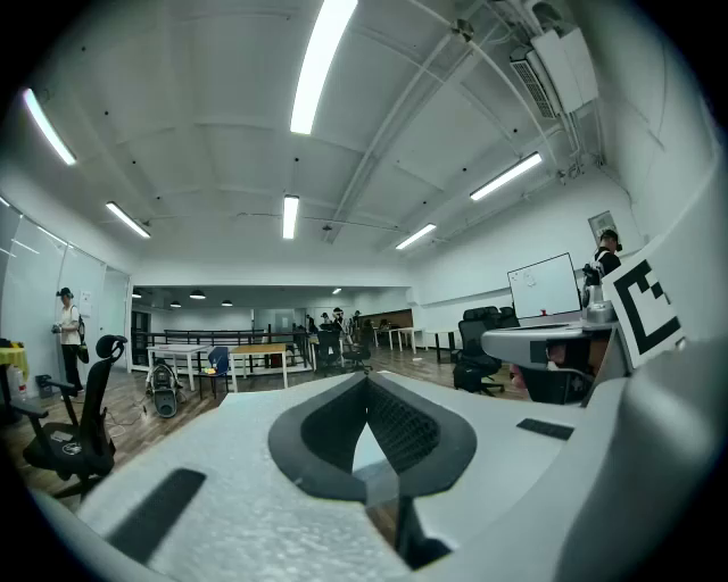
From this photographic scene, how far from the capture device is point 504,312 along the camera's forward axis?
226.6cm

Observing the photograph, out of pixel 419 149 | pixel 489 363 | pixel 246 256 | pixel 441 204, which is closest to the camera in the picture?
pixel 489 363

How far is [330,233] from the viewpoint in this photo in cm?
422.7

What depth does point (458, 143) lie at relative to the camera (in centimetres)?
188.4

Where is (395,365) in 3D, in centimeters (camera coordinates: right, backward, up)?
(76.1, -387.4, -185.3)

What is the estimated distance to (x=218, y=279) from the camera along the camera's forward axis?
10.914ft

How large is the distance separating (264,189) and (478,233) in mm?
4693

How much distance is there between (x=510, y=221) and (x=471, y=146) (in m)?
1.92

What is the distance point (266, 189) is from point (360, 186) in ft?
5.71

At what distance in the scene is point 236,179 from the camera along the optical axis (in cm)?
228.7

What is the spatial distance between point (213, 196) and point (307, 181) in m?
1.97

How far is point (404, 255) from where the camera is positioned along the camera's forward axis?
220.64 inches

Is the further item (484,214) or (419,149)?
(484,214)

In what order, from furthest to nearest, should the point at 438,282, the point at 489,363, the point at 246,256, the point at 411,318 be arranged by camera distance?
1. the point at 411,318
2. the point at 438,282
3. the point at 246,256
4. the point at 489,363

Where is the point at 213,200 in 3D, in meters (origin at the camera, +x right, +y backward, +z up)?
(-3.041, -2.595, 1.781)

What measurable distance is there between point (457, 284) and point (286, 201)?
423.8 centimetres

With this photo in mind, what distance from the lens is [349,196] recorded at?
310.1 centimetres

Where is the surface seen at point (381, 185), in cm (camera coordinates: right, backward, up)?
(33.0, -285.0, 186.8)

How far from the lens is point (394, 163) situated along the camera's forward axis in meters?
2.27

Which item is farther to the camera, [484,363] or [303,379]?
[303,379]

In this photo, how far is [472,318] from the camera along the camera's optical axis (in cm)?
218.6

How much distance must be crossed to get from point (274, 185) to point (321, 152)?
111.2 centimetres

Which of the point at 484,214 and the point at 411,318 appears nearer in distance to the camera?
the point at 484,214
